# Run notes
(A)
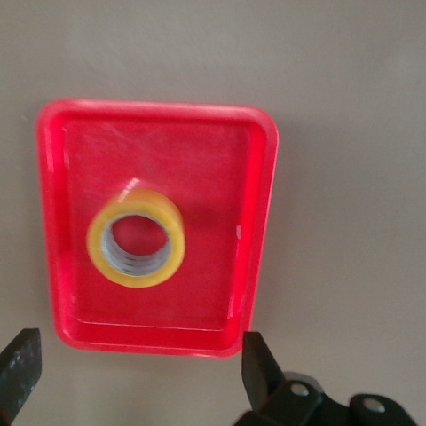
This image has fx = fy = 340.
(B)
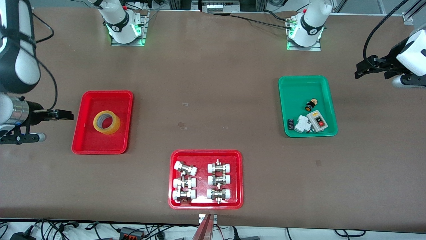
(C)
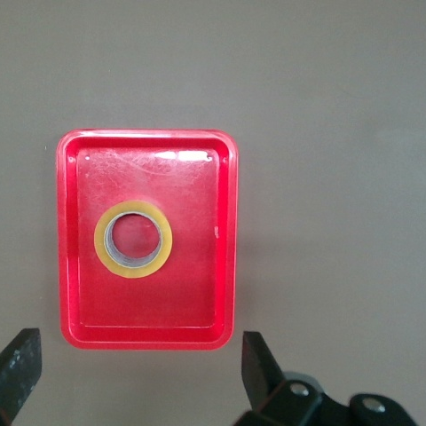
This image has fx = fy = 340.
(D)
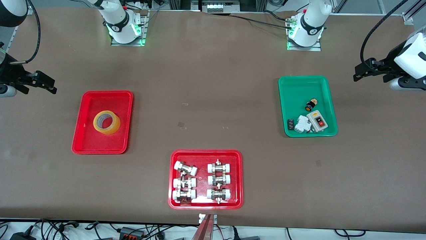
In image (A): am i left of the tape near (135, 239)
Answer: no
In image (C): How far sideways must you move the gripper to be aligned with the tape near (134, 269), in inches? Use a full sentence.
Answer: To be in line with the tape near (134, 269), the fingertips should slide 1.3 inches to the left.
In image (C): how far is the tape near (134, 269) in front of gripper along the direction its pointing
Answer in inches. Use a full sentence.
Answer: Counting only the direction the gripper points, the tape near (134, 269) is ahead of the jaw tips by 12.9 inches.
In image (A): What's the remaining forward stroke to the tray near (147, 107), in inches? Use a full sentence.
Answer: Along the tool axis, the tray near (147, 107) sits beyond the tool tip by 9.1 inches.
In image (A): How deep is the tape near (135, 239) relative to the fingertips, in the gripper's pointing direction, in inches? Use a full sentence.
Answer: The forward offset of the tape near (135, 239) from the gripper's fingertips along the gripper's pointing direction is 11.4 inches.
